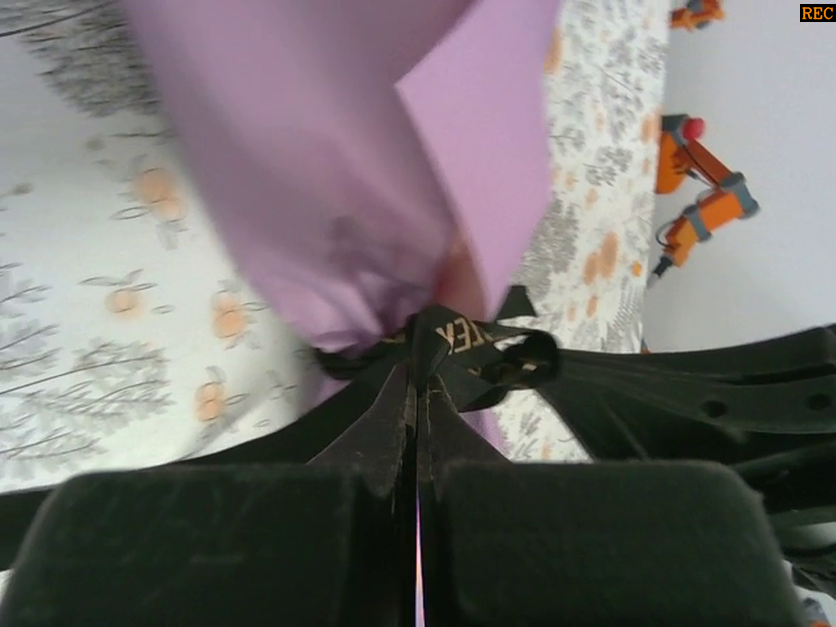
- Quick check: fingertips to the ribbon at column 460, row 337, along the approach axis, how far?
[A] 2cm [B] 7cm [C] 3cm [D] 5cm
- C
